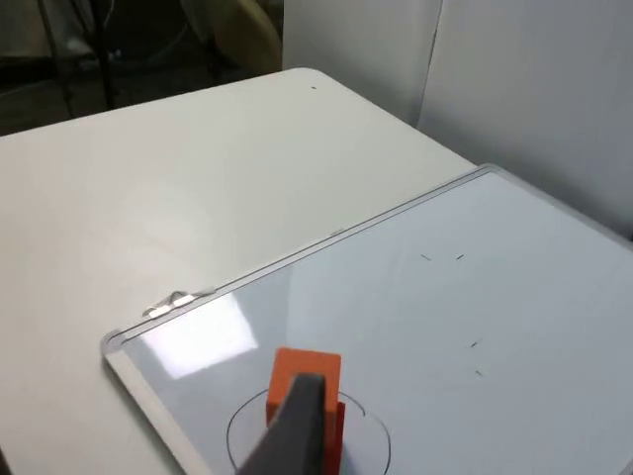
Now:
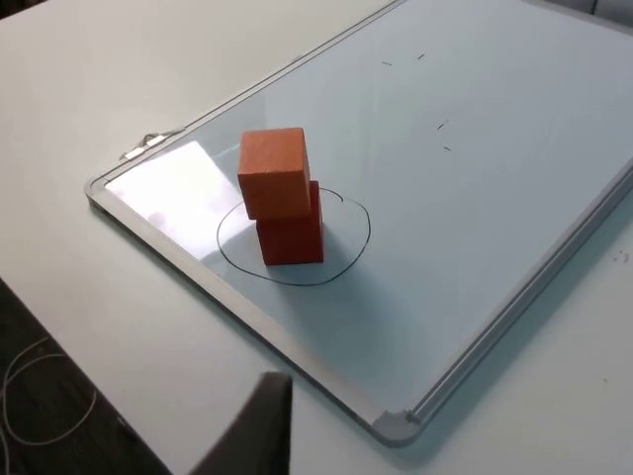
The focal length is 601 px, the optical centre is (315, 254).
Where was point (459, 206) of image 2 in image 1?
[483, 448]
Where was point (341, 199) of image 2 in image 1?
[363, 413]
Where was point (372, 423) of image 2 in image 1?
out of view
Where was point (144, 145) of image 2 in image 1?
[171, 304]
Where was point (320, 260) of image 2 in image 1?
out of view
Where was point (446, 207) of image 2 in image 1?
[470, 446]
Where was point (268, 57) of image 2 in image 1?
[309, 224]
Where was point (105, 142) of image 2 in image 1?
[132, 289]
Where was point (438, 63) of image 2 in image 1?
[476, 269]
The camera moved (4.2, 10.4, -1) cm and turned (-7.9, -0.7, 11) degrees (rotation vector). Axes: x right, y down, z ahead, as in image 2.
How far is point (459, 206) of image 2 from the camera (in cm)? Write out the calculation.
Match in image 1: (483, 448)
Lens distortion: small
With the camera's turn undone = (483, 448) rotated by (7.9, 0.7, -11) degrees = (511, 326)
Shift in y = 326 − 206 = 120 px
Pixels from centre = 326 − 254 = 72 px
Depth = (focal length × move down − pixels from centre × move ahead) / shift = (601 × 10.4 − 72 × (-1)) / 120 = (6250.4 − (-72)) / 120 = 6322.4 / 120 = 52.7 cm
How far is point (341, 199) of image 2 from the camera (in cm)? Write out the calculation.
Match in image 1: (363, 413)
Lens distortion: small
With the camera's turn undone = (363, 413) rotated by (7.9, 0.7, -11) degrees = (390, 315)
Shift in y = 315 − 199 = 116 px
Pixels from centre = 315 − 254 = 61 px
Depth = (focal length × move down − pixels from centre × move ahead) / shift = (601 × 10.4 − 61 × (-1)) / 116 = (6250.4 − (-61)) / 116 = 6311.4 / 116 = 54.4 cm
